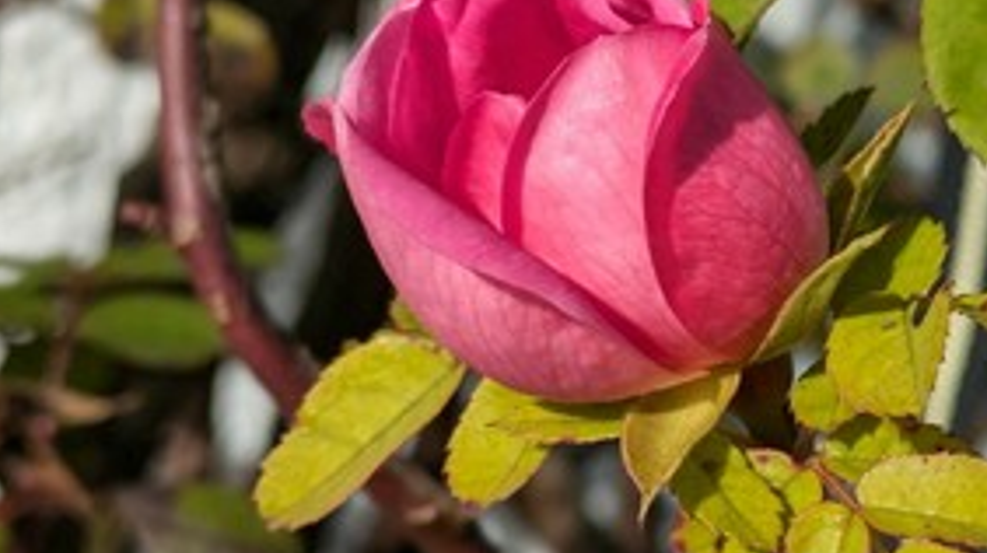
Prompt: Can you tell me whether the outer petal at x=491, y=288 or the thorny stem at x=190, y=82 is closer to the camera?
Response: the outer petal

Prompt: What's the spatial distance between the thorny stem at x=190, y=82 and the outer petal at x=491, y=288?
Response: 15 cm

